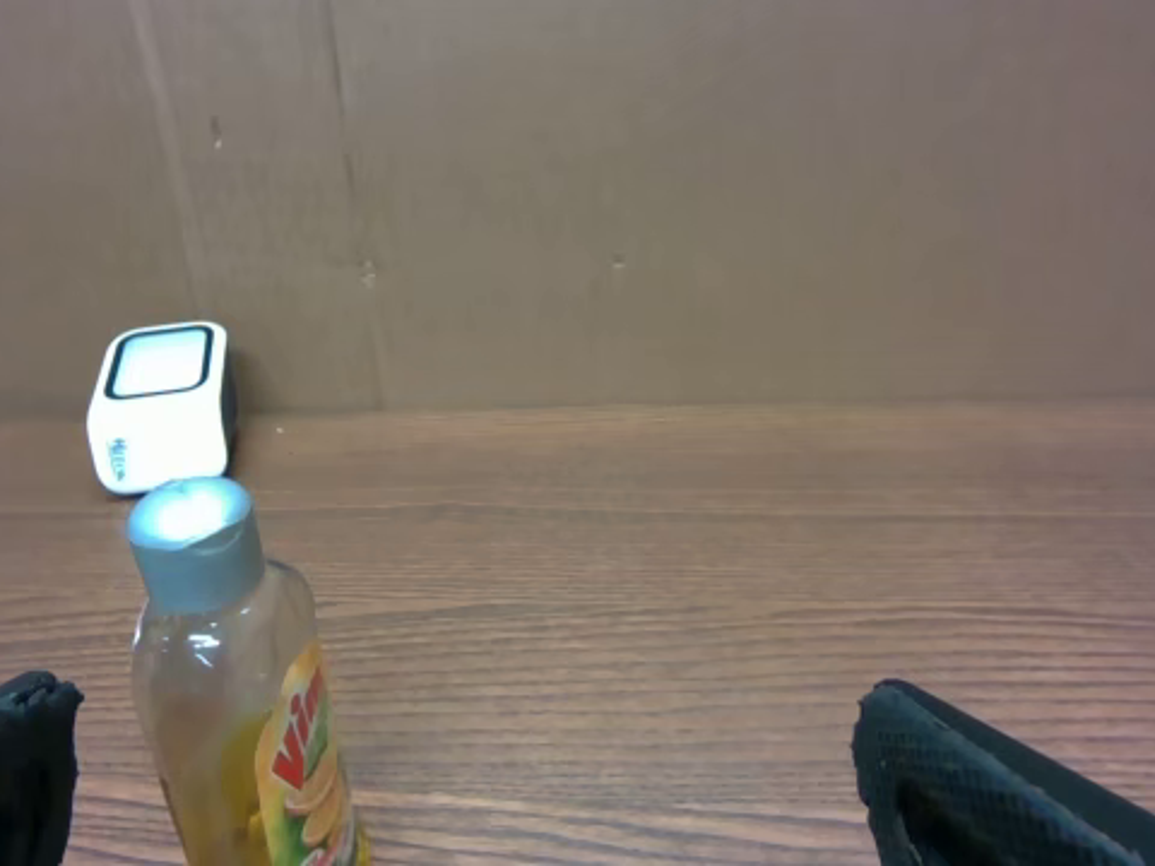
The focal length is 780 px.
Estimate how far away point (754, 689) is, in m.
0.345
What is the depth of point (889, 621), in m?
0.378
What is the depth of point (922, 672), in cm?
34.7
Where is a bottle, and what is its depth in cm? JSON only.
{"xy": [232, 696], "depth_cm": 20.2}
